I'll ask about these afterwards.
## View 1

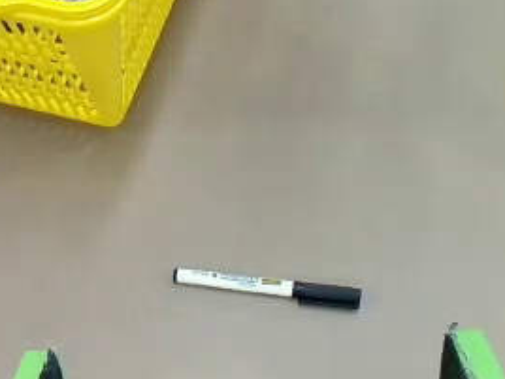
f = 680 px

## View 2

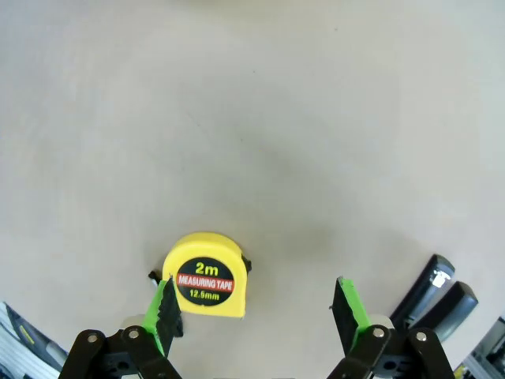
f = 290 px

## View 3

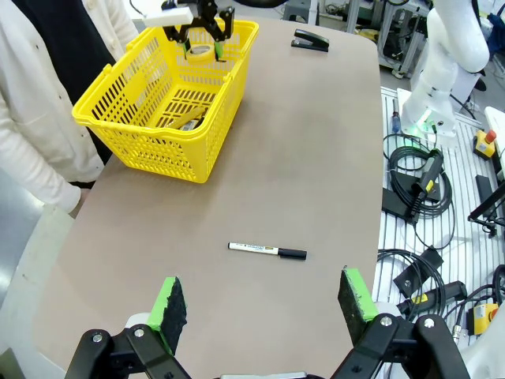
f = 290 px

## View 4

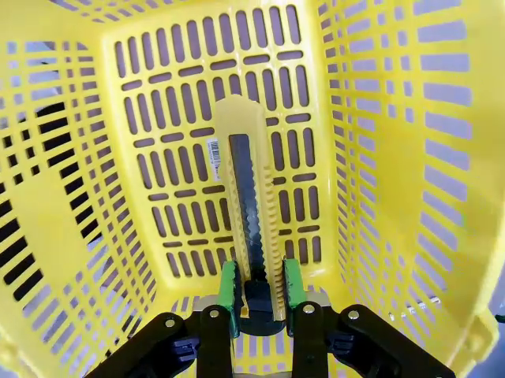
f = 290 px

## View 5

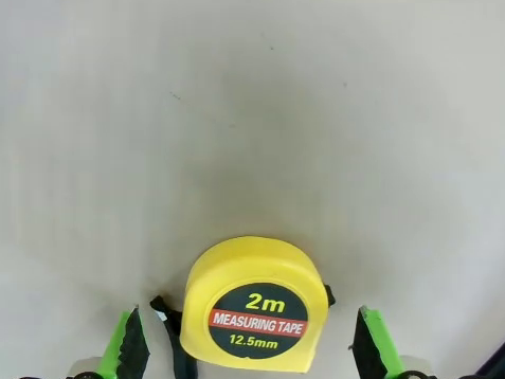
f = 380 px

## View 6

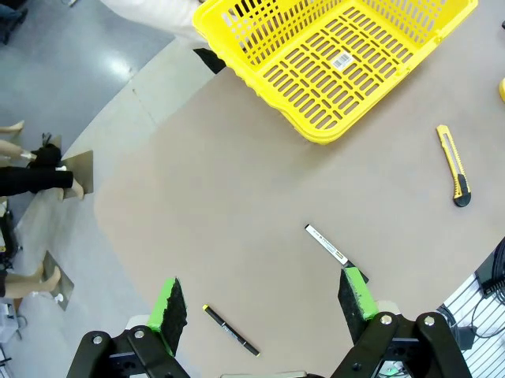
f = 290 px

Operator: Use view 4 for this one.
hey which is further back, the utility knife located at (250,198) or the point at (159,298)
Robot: The point at (159,298)
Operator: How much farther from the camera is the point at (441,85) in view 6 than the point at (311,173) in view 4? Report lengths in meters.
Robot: 0.169 meters
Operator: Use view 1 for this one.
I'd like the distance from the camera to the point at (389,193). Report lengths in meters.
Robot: 0.537 meters
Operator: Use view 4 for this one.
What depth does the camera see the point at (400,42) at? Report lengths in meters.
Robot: 0.106 meters
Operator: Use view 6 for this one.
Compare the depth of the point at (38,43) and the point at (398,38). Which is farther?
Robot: The point at (38,43)
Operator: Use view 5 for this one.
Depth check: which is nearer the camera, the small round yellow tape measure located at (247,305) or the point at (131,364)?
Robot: The point at (131,364)
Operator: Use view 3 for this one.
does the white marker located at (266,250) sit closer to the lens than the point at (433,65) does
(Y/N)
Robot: Y
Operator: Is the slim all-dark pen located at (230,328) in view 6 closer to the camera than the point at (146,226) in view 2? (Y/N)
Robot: N
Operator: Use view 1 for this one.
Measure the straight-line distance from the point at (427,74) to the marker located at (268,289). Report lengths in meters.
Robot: 0.246 meters
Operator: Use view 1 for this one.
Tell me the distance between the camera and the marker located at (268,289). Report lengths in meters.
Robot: 0.494 meters
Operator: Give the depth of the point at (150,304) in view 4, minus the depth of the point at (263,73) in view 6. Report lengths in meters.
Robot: -0.231 meters
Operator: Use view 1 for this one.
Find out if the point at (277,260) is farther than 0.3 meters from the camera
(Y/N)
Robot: Y
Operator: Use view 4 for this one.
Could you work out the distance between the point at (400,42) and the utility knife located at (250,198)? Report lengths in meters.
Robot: 0.101 meters
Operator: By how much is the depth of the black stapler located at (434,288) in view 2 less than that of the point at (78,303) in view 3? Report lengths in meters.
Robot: 0.228 meters
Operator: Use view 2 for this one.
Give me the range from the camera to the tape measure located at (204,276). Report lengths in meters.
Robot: 0.183 meters
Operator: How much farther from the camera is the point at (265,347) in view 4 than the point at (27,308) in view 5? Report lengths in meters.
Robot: 0.065 meters
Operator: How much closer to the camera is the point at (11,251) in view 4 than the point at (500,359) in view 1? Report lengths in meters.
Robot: 0.355 meters
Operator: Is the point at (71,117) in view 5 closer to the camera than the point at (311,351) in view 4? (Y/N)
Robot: N
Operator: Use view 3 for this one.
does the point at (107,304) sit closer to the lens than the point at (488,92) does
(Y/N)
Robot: Y
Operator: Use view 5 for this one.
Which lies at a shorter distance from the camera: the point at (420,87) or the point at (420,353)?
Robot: The point at (420,87)
